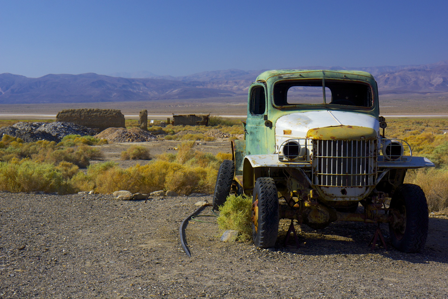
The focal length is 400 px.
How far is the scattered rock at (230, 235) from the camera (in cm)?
648.8
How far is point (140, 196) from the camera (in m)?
10.09
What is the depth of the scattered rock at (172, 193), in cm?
1060.9
